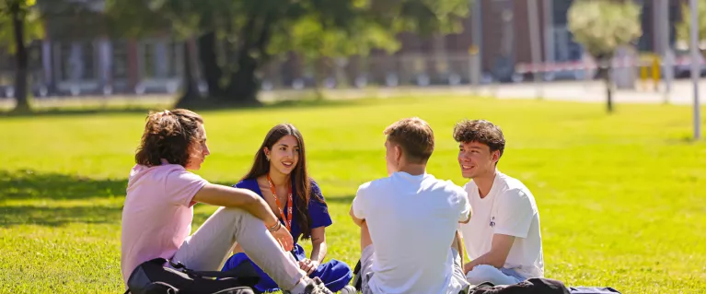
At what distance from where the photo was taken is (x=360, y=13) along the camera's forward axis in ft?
174

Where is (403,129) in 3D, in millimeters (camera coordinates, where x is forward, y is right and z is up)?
(6152, 257, 89)

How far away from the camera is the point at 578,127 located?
3022cm

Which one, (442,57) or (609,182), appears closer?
(609,182)

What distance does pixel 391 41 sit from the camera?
209 ft

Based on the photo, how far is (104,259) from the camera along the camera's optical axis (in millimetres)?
9594

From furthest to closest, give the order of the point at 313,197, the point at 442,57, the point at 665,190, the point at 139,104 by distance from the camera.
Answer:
the point at 442,57, the point at 139,104, the point at 665,190, the point at 313,197

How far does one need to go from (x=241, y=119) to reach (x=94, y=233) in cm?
2612

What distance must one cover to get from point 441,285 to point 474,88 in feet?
180

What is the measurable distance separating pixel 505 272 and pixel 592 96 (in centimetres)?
4248

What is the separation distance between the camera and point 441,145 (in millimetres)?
26469

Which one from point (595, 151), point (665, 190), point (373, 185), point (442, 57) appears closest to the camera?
point (373, 185)

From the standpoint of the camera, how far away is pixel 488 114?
36719 millimetres

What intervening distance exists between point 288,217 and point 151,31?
44.2m

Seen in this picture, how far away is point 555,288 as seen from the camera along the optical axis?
6.78 meters

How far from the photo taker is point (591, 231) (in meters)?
13.1

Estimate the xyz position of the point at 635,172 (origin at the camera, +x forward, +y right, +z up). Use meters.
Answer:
(19.55, 4.55, -0.41)

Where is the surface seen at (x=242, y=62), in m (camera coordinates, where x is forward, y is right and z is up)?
(52.72, -4.80, 3.68)

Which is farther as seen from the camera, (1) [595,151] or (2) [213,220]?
(1) [595,151]

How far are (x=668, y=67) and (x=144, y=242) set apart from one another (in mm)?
40543

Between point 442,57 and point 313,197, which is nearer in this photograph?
point 313,197

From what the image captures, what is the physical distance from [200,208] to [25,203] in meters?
2.14

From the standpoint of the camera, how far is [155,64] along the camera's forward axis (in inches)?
3019
